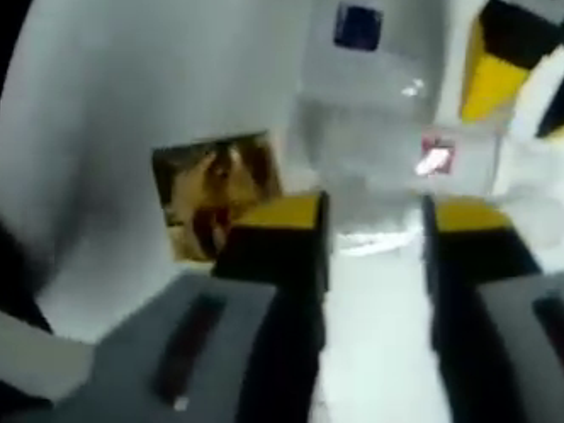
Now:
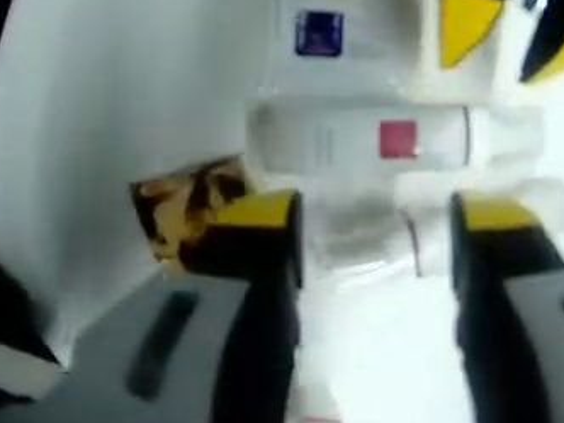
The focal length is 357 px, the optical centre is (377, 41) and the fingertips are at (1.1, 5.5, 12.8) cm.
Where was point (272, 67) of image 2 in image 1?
[315, 52]
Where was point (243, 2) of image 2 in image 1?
out of view
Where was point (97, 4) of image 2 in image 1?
out of view
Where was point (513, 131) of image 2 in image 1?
[534, 162]
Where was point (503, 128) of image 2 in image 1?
[525, 157]
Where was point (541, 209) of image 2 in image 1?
[523, 218]
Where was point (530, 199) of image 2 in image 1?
[516, 210]
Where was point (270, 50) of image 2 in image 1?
[313, 36]
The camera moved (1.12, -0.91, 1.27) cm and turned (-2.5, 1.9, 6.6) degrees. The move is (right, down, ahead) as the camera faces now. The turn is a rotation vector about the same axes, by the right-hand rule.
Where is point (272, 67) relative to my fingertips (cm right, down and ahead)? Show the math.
Match in image 1: (315, 52)
Lens distortion: too large to triangulate
Depth ≈ 15.7 cm
Right of the camera ≈ -4.8 cm
Down from the camera ≈ 1.2 cm
From the fingertips = (right, down, depth) - fingertips = (-4.8, 1.2, 15.7) - (1.1, 5.5, 12.8) = (-5.9, -4.3, 2.9) cm
Is that point where the fingertips would close? no
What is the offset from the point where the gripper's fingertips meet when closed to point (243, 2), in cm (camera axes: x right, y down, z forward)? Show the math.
Match in image 1: out of view, so can't triangulate
Depth ≈ 16.0 cm
Right of the camera ≈ -6.3 cm
Down from the camera ≈ -1.8 cm
From the fingertips = (right, down, depth) - fingertips = (-6.3, -1.8, 16.0) - (1.1, 5.5, 12.8) = (-7.4, -7.3, 3.2) cm
Is that point where the fingertips would close? no
